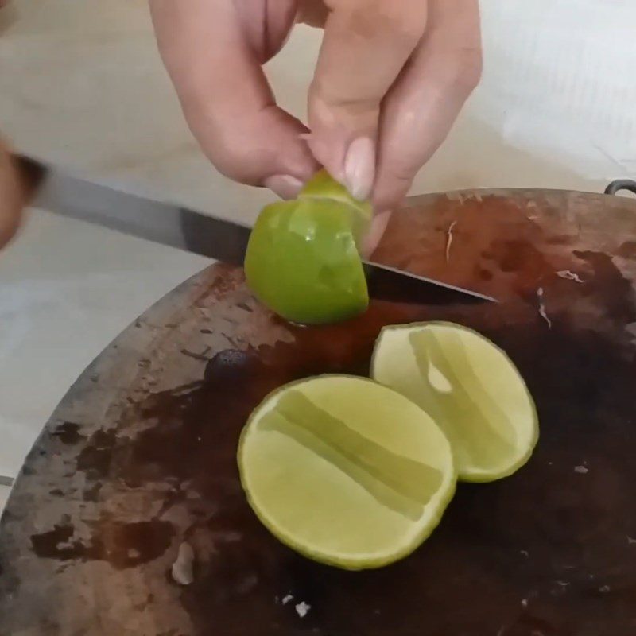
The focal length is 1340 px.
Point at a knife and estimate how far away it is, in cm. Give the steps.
Location: (203, 231)
Edge pixels: (28, 180), (493, 299)
Span in pixels = √((493 − 28)² + (299 − 180)²) = 480 px
True span ≈ 11.6 cm
Distance from the camera = focal length × true span / span in pixels = 1340 × 11.6 / 480 = 32.4 cm
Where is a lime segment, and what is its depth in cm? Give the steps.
Location: (345, 470)
Edge pixels: (243, 433), (445, 506)
Span in pixels = √((445 − 243)² + (506 − 433)²) = 215 px
True span ≈ 4.9 cm
Distance from the camera = focal length × true span / span in pixels = 1340 × 4.9 / 215 = 30.5 cm
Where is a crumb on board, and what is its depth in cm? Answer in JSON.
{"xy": [184, 565], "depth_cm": 30.4}
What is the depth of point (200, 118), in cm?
32.4
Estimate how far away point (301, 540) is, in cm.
29.8
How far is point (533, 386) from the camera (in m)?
0.34
